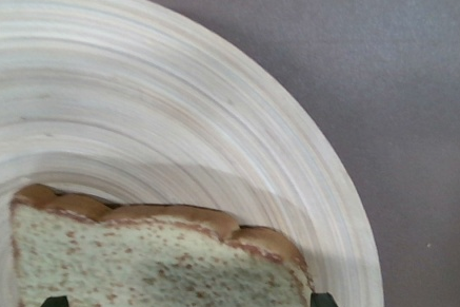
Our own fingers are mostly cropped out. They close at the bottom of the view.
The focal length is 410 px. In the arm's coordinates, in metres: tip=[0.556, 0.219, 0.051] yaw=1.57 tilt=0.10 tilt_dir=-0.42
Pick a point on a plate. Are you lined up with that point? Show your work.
Plate: at (19, 80)
Spot straight below the gripper: (194, 280)
Offset right in the image ≈ -0.073 m
Offset up in the image ≈ 0.088 m
Image right, in the arm's axes = (cos(yaw), sin(yaw)) = (cos(1.57), sin(1.57)) = (0.001, 1.000)
Image up, in the arm's axes = (-sin(yaw), cos(yaw)) = (-1.000, 0.001)
Move = offset right × image right + offset up × image up = -0.073 × (0.001, 1.000) + 0.088 × (-1.000, 0.001) = (-0.088, -0.073) m
New position = tip + move = (0.556, 0.219) + (-0.088, -0.073) = (0.468, 0.146) m
Distance to move = √((-0.088)² + (-0.073)²) = 0.114 m
Lined up (within 0.02 m)? 0.114 ≥ 0.02, so no
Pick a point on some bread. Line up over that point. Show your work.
Bread: at (190, 304)
Spot straight below the gripper: (194, 280)
Offset right in the image ≈ -0.002 m
Offset up in the image ≈ -0.012 m
Image right, in the arm's axes = (cos(yaw), sin(yaw)) = (cos(1.57), sin(1.57)) = (0.001, 1.000)
Image up, in the arm's axes = (-sin(yaw), cos(yaw)) = (-1.000, 0.001)
Move = offset right × image right + offset up × image up = -0.002 × (0.001, 1.000) + (-0.012) × (-1.000, 0.001) = (0.012, -0.002) m
New position = tip + move = (0.556, 0.219) + (0.012, -0.002) = (0.568, 0.217) m
Distance to move = √(0.012² + (-0.002)²) = 0.012 m
Lined up already (within 0.02 m)? 0.012 < 0.02, so yes
